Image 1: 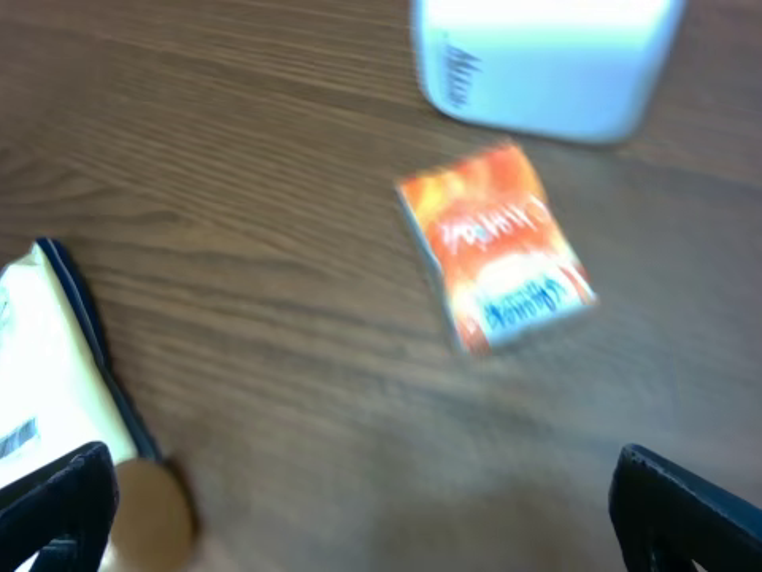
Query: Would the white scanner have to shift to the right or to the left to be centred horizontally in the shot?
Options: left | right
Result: left
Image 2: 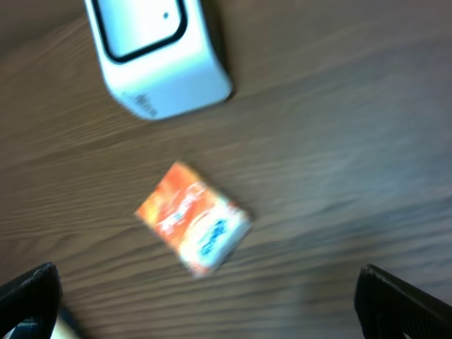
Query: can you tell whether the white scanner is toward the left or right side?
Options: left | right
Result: left
